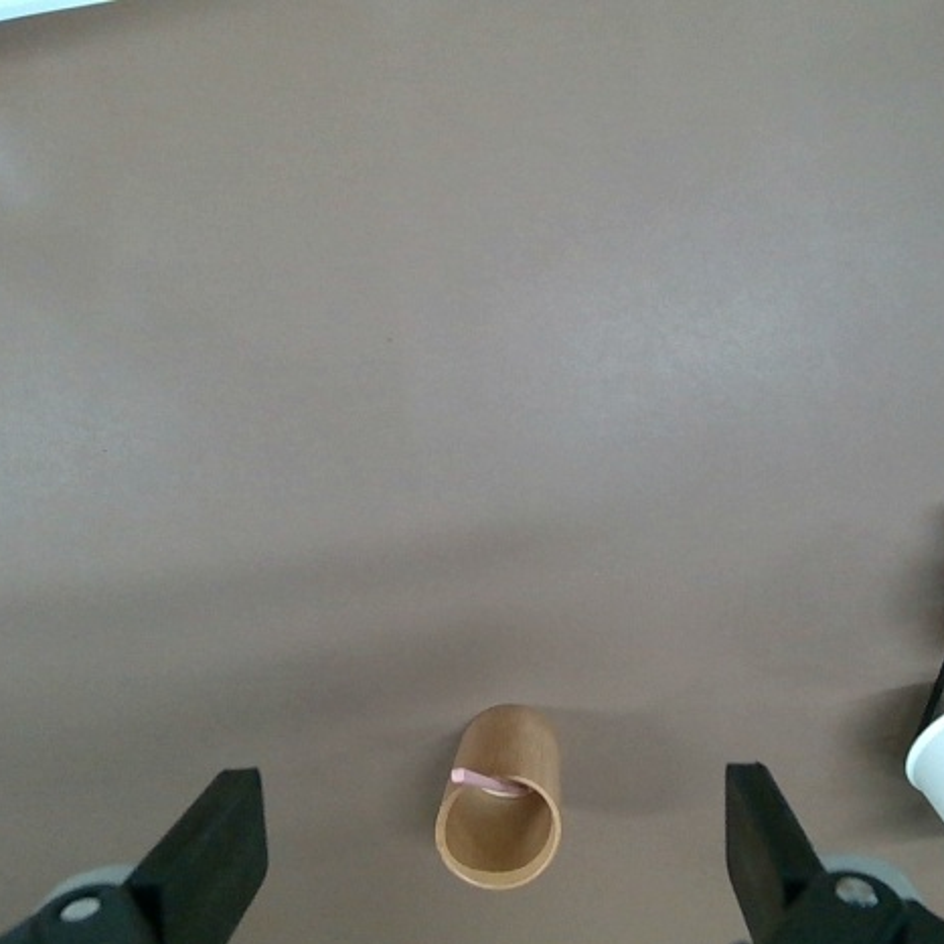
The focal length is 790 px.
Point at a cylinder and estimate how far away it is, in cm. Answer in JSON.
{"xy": [497, 839], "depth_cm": 56.3}
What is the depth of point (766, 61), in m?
0.569
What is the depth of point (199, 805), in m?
0.132
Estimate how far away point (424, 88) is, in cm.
57.4
